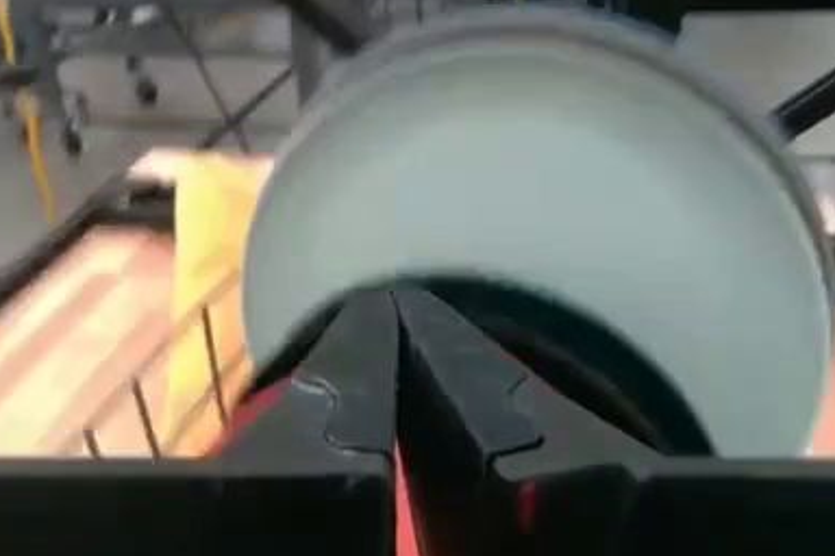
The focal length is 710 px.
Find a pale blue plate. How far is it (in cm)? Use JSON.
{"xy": [546, 150], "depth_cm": 28.3}
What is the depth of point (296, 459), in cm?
5.9
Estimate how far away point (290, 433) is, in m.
0.063
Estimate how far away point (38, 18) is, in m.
2.736
